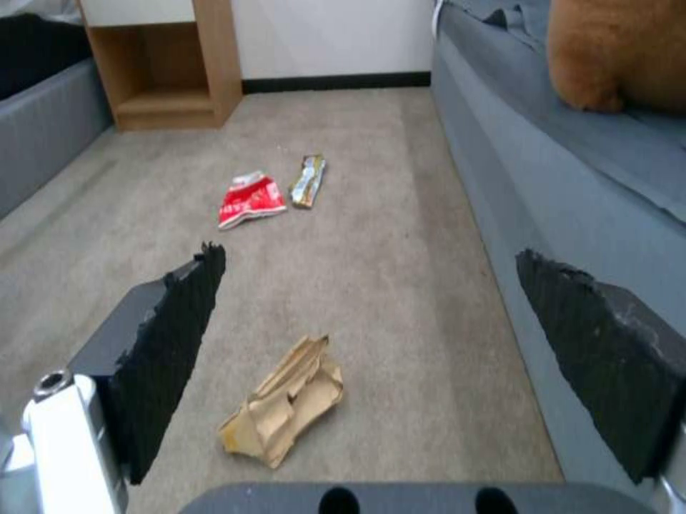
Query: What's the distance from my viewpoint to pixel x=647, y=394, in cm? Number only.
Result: 8
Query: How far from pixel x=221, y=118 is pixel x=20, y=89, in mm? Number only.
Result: 559
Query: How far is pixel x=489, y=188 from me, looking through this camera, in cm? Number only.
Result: 66
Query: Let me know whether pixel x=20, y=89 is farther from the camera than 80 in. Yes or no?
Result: No
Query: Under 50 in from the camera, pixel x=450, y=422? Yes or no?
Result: Yes
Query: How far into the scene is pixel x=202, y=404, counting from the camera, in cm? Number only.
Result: 54
